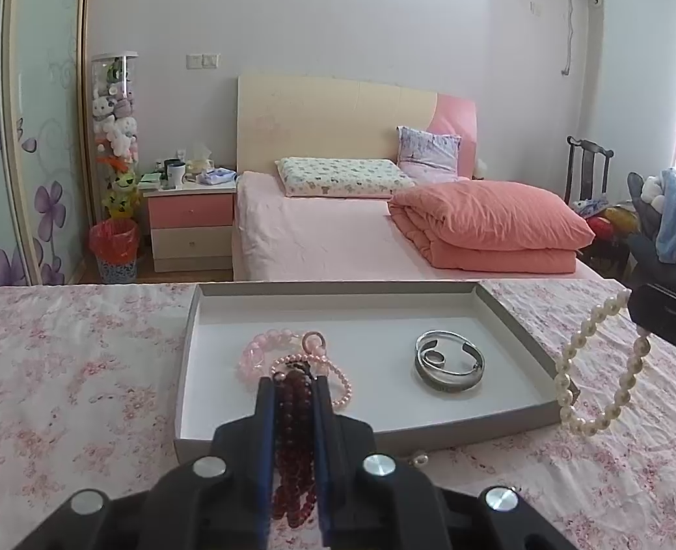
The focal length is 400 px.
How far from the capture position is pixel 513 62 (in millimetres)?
2310

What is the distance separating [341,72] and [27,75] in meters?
1.63

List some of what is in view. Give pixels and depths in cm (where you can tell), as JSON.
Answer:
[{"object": "tray", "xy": [382, 326], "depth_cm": 41.4}, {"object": "dark red bead bracelet", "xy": [295, 452]}]

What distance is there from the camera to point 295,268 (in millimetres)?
1204

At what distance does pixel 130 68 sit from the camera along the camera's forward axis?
168.1 cm

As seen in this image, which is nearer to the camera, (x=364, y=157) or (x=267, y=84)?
(x=267, y=84)

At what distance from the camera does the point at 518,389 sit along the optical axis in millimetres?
342

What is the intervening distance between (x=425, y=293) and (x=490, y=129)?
97.21 inches

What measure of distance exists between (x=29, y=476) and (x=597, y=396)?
505mm

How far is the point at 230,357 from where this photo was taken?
34.4 centimetres

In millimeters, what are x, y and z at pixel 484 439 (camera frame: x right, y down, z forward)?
(117, 125, 279)

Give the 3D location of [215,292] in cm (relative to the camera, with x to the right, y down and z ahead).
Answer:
(-12.5, 1.8, 39.7)

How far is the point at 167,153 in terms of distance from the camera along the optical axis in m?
2.02

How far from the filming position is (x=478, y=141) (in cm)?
250.2

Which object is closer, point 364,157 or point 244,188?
point 244,188

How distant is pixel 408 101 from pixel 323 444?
241.0cm

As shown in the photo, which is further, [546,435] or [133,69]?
[133,69]

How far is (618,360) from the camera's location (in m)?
0.40
